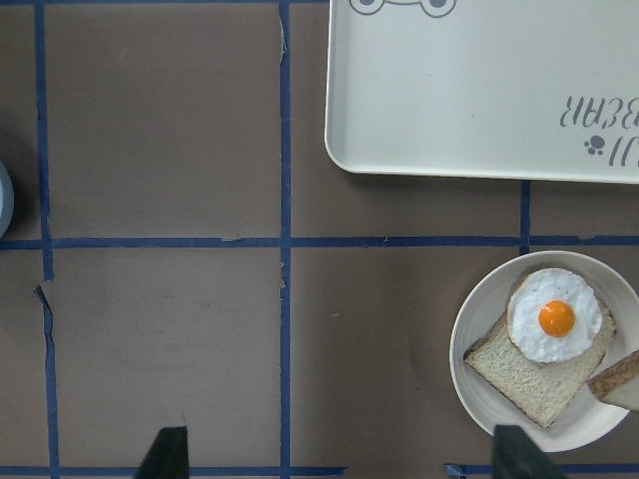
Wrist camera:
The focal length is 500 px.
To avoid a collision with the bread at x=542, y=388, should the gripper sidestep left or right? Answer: left
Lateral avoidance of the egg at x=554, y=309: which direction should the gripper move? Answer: left
